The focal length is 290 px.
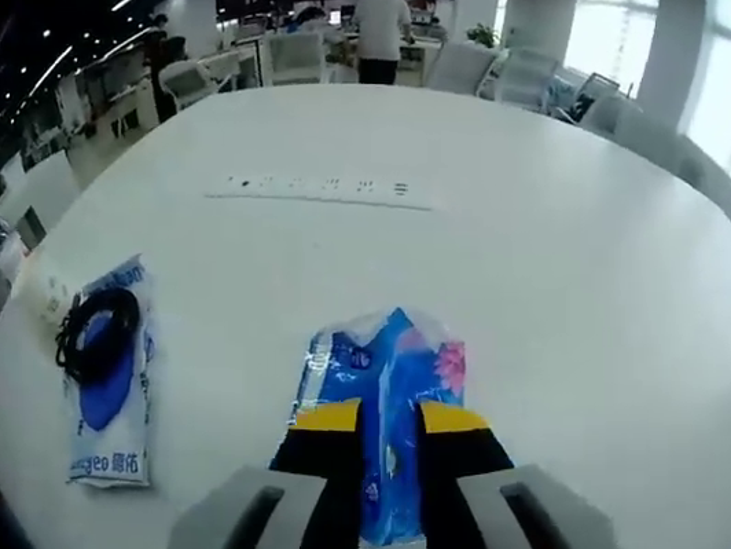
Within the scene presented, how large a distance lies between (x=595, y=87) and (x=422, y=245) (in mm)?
2667

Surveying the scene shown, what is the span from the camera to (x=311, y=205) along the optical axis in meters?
0.31

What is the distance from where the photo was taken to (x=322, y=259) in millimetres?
258

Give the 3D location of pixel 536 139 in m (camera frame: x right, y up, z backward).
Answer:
(0.357, 0.290, -0.491)

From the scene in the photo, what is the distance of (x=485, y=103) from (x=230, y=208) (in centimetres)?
69.7

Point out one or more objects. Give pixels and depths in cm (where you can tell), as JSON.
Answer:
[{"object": "desk", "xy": [564, 296], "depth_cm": 22.8}, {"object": "flat pack", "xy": [111, 392]}]

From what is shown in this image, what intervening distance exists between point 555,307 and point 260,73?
12.577 ft

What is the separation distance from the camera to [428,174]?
0.36 m

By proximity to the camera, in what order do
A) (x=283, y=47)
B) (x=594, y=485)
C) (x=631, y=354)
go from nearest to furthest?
1. (x=594, y=485)
2. (x=631, y=354)
3. (x=283, y=47)

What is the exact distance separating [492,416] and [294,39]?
236.0cm

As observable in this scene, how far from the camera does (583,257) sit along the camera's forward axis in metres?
0.26

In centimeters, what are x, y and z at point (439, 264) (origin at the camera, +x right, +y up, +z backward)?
(6.5, 0.9, -25.4)

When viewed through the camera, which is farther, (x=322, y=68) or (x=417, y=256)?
(x=322, y=68)

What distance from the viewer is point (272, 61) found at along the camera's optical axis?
171.9cm

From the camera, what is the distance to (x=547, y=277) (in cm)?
24.4

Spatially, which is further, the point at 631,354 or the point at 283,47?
the point at 283,47

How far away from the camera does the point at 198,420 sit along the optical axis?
0.527 feet

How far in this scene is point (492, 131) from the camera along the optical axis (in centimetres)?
49.1
